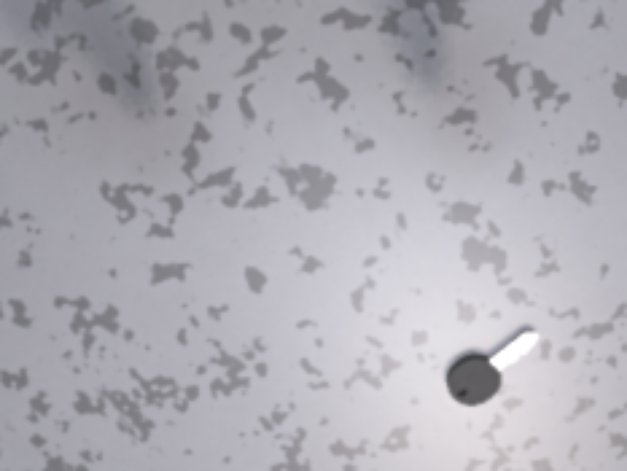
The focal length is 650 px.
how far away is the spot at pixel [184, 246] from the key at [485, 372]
Approximately 12.0 cm.
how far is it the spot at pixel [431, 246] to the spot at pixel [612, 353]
I get 8.9 cm.
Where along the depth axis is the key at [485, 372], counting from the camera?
The key at [485, 372] sits about 23.5 cm away.
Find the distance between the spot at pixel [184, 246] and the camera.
Looks like 22.4 cm.
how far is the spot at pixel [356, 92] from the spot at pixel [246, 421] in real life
About 13.2 cm, straight-line.
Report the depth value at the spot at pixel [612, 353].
Depth: 23.5 cm.
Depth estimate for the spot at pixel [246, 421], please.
It's roughly 24.8 cm from the lens.
